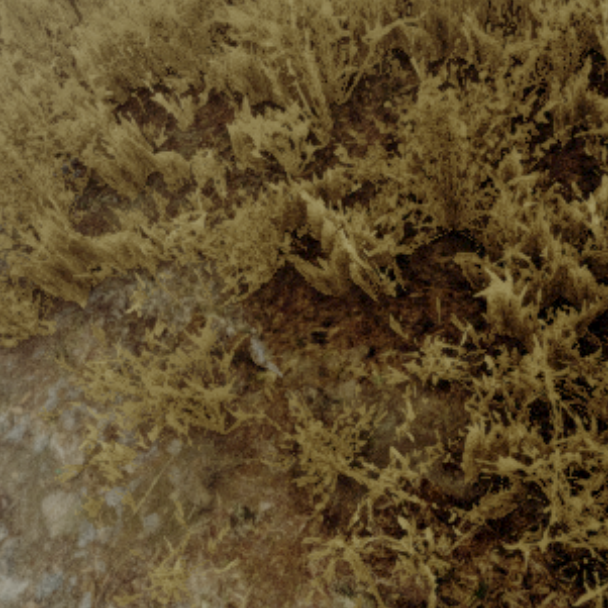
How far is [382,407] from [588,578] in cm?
86

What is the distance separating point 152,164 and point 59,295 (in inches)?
34.7

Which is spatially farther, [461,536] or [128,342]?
[128,342]

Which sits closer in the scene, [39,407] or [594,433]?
[594,433]

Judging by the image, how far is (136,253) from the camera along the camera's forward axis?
3096 millimetres

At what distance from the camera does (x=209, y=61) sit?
3.53 meters

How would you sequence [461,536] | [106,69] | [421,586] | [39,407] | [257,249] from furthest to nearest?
[106,69] → [39,407] → [257,249] → [461,536] → [421,586]

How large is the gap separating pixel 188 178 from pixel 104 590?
1.94 metres

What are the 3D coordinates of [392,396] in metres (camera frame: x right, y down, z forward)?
(0.34, 0.35, 2.43)

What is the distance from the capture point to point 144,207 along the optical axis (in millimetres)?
3358

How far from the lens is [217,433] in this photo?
2.57m

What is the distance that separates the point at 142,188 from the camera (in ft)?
11.3

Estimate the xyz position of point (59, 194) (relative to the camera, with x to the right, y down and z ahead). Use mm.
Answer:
(-1189, -533, 3164)

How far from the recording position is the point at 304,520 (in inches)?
90.5

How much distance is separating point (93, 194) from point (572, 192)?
7.93ft

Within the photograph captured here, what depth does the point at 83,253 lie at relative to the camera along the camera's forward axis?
10.3 ft

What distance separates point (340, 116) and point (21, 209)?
1657 millimetres

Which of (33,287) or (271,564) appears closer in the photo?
(271,564)

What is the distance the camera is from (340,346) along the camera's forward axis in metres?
2.61

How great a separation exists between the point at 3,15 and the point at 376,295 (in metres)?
3.02

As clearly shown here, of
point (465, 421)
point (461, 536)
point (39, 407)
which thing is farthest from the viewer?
point (39, 407)

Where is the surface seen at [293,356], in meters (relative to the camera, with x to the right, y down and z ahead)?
(-0.04, 0.21, 2.65)

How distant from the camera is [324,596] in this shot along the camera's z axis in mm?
2150
